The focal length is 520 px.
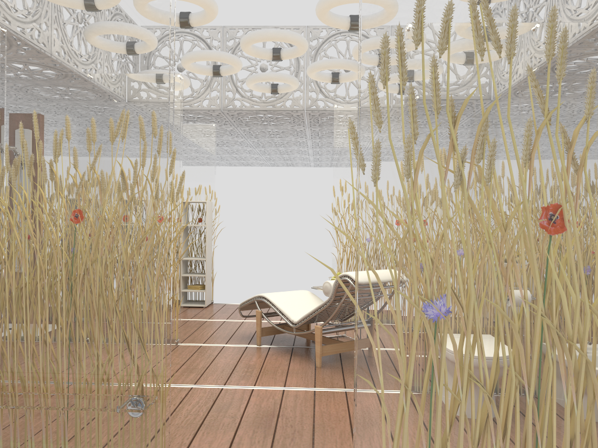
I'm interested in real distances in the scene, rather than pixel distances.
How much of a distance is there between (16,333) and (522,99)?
2.41 meters

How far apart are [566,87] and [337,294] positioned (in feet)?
10.5

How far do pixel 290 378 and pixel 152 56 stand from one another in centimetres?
256

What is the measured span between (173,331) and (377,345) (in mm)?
4123

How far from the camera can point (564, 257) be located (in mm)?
1145

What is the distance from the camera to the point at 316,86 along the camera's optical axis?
24.5ft

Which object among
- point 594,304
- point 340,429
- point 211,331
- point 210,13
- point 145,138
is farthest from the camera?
point 211,331

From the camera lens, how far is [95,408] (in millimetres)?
2214

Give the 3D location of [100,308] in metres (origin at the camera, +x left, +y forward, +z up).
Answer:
(0.94, 2.46, -0.40)

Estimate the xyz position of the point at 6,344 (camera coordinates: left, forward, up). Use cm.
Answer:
(140, 248, -58)

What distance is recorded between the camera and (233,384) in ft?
12.4

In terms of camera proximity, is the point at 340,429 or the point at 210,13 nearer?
the point at 340,429

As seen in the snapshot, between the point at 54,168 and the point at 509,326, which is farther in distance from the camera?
the point at 54,168

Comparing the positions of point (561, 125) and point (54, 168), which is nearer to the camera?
point (561, 125)

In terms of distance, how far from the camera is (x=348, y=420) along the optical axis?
3127 mm

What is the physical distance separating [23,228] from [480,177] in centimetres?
217

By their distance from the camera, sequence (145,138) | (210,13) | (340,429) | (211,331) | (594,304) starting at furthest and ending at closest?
(211,331)
(210,13)
(340,429)
(145,138)
(594,304)

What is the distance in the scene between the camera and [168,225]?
8.26 ft

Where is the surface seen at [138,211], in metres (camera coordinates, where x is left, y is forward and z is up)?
(0.76, 2.45, 0.06)

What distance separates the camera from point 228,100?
24.7 ft

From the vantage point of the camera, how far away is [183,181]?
249 centimetres

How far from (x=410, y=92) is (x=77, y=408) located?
1.93 m

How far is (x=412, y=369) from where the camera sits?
45.6 inches
